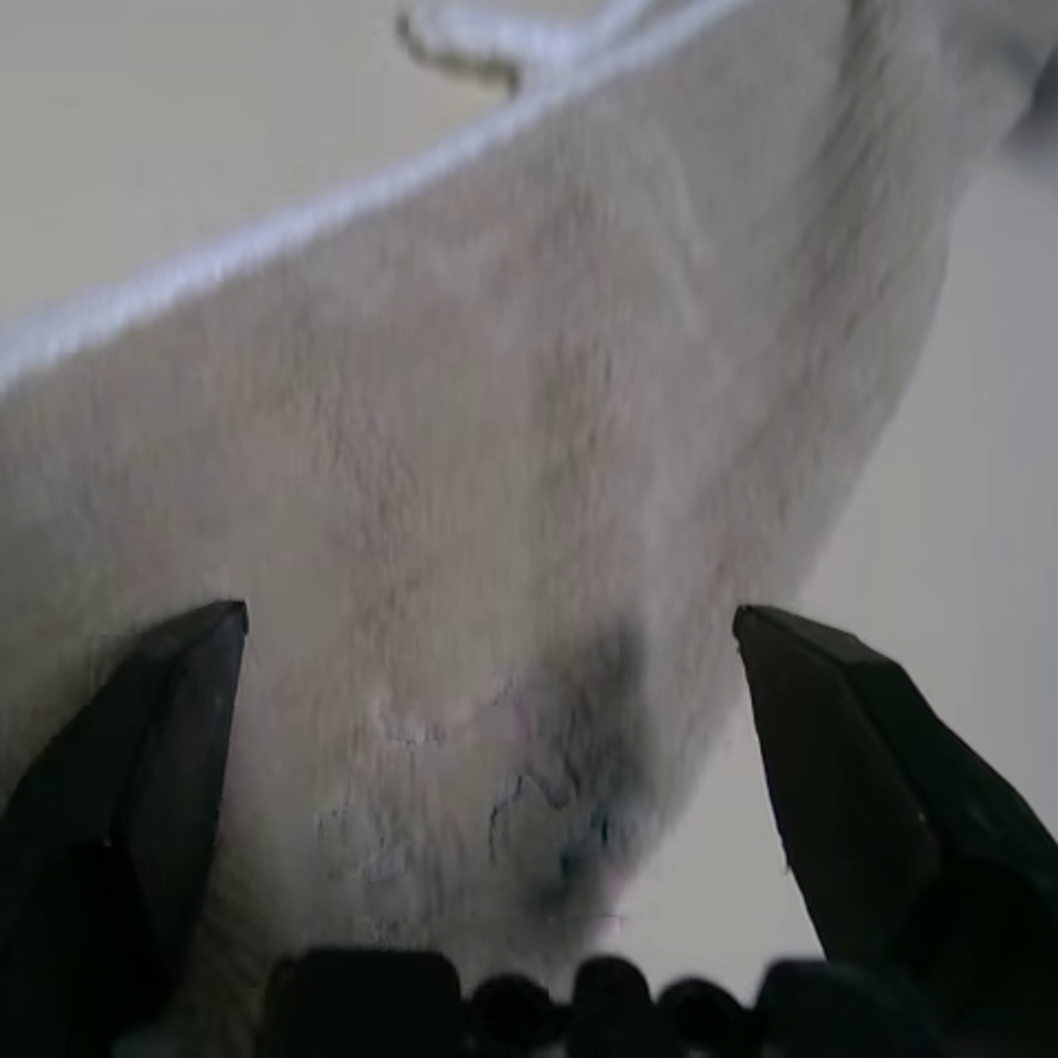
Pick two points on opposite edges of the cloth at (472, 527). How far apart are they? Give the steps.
True size ≈ 13.8 cm
Opposite edges: (258, 227), (676, 814)
Size in pixels = sqrt((676 - 258)^2 + (814 - 227)^2) = 721 px
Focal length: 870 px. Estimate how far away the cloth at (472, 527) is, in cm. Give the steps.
Distance = focal length * true size / size in pixels = 870 * 13.8 / 721 = 16.7 cm
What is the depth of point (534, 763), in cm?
15.1
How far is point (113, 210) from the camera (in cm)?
15.8
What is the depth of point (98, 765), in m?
0.08
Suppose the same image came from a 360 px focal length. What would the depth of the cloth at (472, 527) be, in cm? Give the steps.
Distance = focal length * true size / size in pixels = 360 * 13.8 / 721 = 6.9 cm
